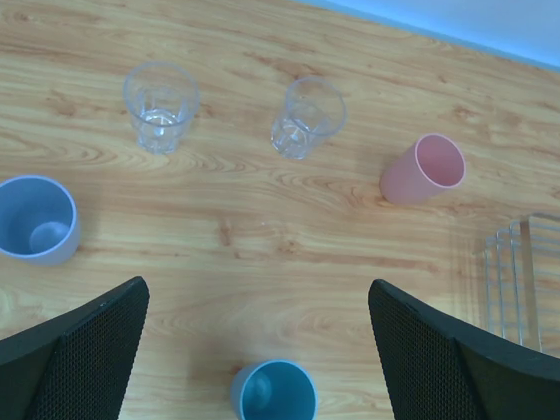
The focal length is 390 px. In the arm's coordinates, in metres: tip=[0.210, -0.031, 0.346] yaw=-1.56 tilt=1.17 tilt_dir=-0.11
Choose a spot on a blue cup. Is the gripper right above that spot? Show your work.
Blue cup: pixel (28, 219)
Where the gripper would land: (182, 325)
Gap right in the image ~ -0.175 m
Gap up in the image ~ 0.106 m
Image right, in the arm's axes = (cos(yaw), sin(yaw)) = (cos(-1.56), sin(-1.56)) = (0.011, -1.000)
Image up, in the arm's axes = (-sin(yaw), cos(yaw)) = (1.000, 0.011)
Move = gap right * image right + gap up * image up = -0.175 * (0.011, -1.000) + 0.106 * (1.000, 0.011) = (0.104, 0.176) m
New position = tip + move = (0.210, -0.031) + (0.104, 0.176) = (0.314, 0.145) m
Length of the move = sqrt(0.104**2 + 0.176**2) = 0.204 m
Lined up (within 0.02 m)? 0.204 >= 0.02, so no
